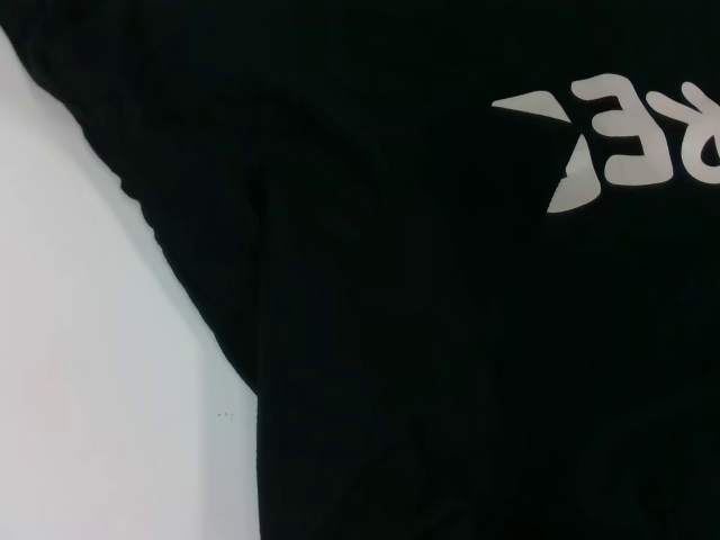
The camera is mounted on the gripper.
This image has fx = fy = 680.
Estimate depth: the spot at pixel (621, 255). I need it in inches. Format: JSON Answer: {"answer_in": 10.5}
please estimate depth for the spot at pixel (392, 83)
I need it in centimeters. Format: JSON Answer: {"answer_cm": 26.4}
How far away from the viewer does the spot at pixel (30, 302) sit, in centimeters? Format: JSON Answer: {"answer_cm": 20.9}
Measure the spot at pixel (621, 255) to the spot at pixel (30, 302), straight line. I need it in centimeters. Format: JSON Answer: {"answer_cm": 20.9}
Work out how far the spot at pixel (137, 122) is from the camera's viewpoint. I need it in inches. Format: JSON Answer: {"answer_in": 8.8}
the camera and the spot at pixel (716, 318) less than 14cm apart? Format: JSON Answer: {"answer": false}
